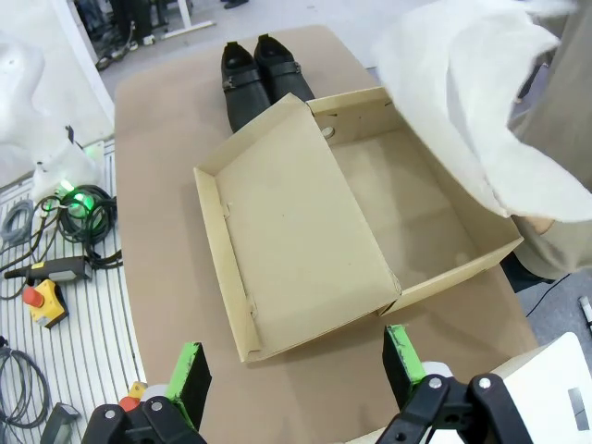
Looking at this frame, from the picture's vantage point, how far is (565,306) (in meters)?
1.090

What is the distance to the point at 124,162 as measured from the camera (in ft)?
2.195

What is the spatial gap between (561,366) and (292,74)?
67.1 centimetres

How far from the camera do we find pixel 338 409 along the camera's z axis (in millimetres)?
400

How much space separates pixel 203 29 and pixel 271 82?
2063 millimetres

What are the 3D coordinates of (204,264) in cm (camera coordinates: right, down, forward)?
(-13.8, 5.1, 52.7)

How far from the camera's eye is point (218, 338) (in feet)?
1.545

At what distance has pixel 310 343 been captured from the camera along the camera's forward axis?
1.463ft

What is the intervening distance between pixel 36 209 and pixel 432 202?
0.933 metres

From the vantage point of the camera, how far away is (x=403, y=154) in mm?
560

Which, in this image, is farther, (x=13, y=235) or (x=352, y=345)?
(x=13, y=235)

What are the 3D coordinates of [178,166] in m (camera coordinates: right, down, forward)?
(-0.219, -0.130, 0.628)

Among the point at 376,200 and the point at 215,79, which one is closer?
the point at 376,200

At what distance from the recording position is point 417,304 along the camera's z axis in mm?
464

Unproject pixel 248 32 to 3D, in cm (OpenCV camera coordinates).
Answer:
(-29.3, -137.5, 203.8)

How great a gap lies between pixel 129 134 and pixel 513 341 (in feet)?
2.846

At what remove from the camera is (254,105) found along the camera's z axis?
0.621m

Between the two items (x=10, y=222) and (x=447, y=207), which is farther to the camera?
(x=10, y=222)

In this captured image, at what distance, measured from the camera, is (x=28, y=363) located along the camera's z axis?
565 mm

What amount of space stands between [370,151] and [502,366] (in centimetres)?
40.9

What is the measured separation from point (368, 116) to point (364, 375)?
0.400m
